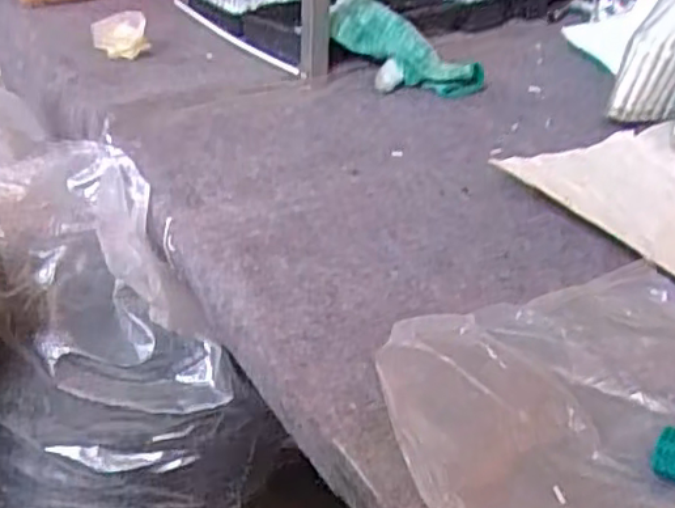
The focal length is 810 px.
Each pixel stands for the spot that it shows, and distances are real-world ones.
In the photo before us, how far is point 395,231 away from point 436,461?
23.9 cm

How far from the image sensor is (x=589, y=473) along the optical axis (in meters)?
0.399

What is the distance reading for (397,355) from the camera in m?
0.387

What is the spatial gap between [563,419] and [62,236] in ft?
1.394

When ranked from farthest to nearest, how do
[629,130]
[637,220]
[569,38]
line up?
1. [569,38]
2. [629,130]
3. [637,220]

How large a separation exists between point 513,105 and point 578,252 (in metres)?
0.249

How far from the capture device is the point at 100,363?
0.621 meters

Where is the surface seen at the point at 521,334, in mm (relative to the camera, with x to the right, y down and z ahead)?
(102, 45, 454)

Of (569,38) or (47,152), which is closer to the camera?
(47,152)

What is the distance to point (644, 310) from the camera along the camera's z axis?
482 millimetres

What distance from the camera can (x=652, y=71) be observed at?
2.347 ft

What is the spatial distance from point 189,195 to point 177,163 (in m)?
0.053

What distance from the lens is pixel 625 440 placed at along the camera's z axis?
415mm

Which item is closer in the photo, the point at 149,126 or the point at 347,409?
the point at 347,409

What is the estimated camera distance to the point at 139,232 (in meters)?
0.572

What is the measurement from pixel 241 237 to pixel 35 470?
285mm

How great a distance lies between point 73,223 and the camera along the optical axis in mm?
658

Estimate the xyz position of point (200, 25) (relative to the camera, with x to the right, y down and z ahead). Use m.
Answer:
(-0.159, -0.265, 0.958)

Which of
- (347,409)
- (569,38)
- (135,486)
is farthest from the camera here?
(569,38)

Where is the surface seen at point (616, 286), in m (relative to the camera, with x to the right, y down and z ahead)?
(0.172, 0.020, 0.508)

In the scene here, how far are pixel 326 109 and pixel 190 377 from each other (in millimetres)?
287

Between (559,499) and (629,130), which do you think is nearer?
(559,499)

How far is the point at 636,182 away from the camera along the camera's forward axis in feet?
2.115
